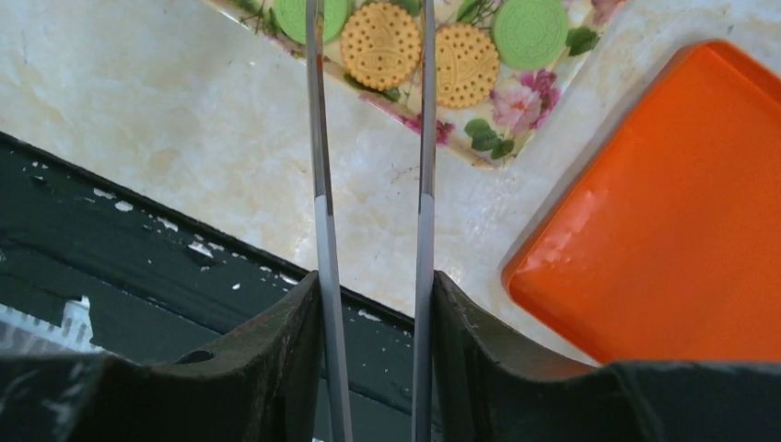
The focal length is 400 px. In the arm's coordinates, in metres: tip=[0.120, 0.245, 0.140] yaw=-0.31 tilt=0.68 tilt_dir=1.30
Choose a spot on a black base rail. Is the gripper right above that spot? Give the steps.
Black base rail: at (138, 276)
Spot straight below the gripper: (389, 218)
Offset right in the image ≈ -0.183 m
Offset up in the image ≈ -0.045 m
Image right, in the arm's axes = (cos(yaw), sin(yaw)) = (cos(-0.31), sin(-0.31)) = (0.952, -0.305)
Image up, in the arm's axes = (-sin(yaw), cos(yaw)) = (0.305, 0.952)
Move = offset right × image right + offset up × image up = -0.183 × (0.952, -0.305) + (-0.045) × (0.305, 0.952) = (-0.188, 0.013) m
New position = tip + move = (0.120, 0.245) + (-0.188, 0.013) = (-0.068, 0.258) m
Length of the move = √((-0.188)² + 0.013²) = 0.188 m
Lined up (within 0.02 m)? 0.188 ≥ 0.02, so no
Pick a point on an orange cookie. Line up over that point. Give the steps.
Orange cookie: at (380, 44)
Spot straight below the gripper: (389, 218)
Offset right in the image ≈ -0.005 m
Offset up in the image ≈ 0.108 m
Image right, in the arm's axes = (cos(yaw), sin(yaw)) = (cos(-0.31), sin(-0.31)) = (0.952, -0.305)
Image up, in the arm's axes = (-sin(yaw), cos(yaw)) = (0.305, 0.952)
Move = offset right × image right + offset up × image up = -0.005 × (0.952, -0.305) + 0.108 × (0.305, 0.952) = (0.028, 0.104) m
New position = tip + move = (0.120, 0.245) + (0.028, 0.104) = (0.148, 0.349) m
Length of the move = √(0.028² + 0.104²) = 0.108 m
Lined up already (within 0.02 m)? 0.108 ≥ 0.02, so no
